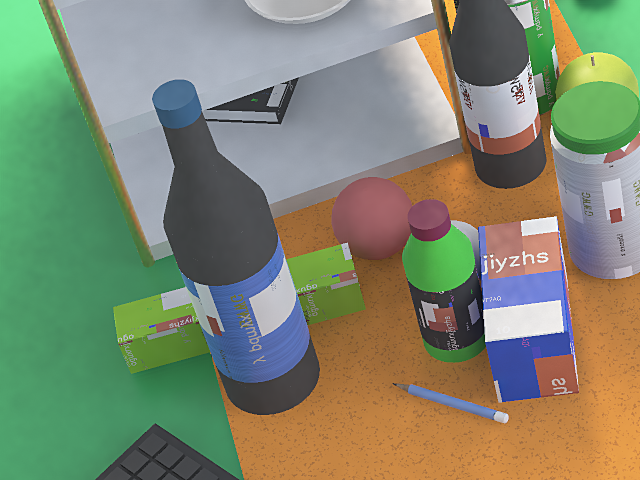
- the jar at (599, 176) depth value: 1.43 m
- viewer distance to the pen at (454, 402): 1.46 m
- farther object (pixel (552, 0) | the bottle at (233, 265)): pixel (552, 0)
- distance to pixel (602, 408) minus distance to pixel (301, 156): -0.22 m
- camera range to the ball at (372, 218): 1.53 m
